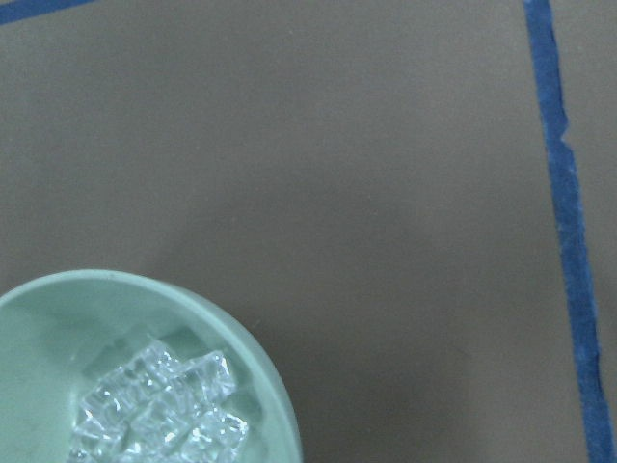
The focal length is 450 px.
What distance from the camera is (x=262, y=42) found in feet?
0.634

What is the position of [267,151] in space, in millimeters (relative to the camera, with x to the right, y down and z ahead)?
(-18, -34, 192)

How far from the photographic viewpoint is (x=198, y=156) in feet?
0.647

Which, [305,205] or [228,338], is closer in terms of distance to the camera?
[228,338]

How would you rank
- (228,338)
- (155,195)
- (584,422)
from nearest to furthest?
(228,338)
(584,422)
(155,195)

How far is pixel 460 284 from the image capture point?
177mm

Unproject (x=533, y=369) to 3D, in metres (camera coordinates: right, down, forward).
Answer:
(0.086, 0.054, 0.172)

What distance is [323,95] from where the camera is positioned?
0.188 m

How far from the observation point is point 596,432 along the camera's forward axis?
0.548 feet

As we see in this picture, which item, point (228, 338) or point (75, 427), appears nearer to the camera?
point (228, 338)

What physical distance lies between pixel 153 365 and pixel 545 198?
16.9 cm

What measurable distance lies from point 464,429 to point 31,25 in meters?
0.266

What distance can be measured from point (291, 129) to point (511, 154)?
0.293ft

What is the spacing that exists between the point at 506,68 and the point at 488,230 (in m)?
0.064

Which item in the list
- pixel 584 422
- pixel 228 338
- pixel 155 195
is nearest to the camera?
pixel 228 338

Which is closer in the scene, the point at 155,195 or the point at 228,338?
the point at 228,338

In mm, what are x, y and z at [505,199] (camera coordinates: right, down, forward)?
(77, -12, 175)

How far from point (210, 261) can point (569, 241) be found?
14.5 cm

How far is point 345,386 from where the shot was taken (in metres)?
0.184

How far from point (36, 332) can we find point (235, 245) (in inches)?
3.20

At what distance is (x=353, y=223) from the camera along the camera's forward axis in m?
0.185

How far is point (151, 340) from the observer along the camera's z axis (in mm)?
183

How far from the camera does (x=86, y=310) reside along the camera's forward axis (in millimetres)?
166
